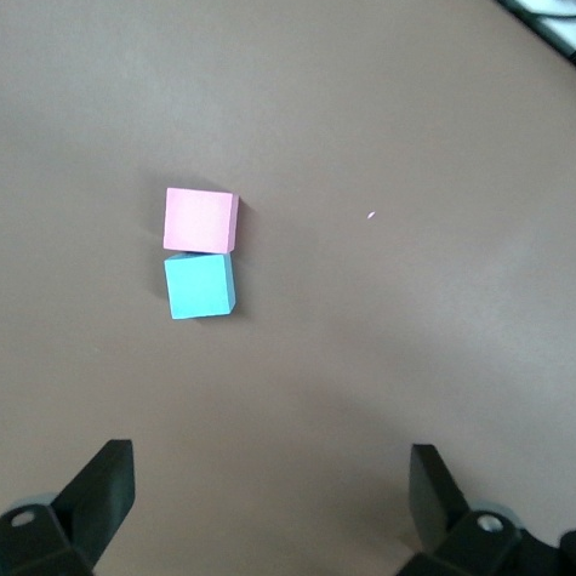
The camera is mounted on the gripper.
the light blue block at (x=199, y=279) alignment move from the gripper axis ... left: 9.3 centimetres, then up: 4.6 centimetres
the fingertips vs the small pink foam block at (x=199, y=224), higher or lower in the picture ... lower
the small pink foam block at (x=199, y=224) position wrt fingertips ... left: 9.1 centimetres, then up: 10.0 centimetres, then forward: 30.6 centimetres
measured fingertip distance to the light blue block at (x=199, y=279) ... 32.7 centimetres
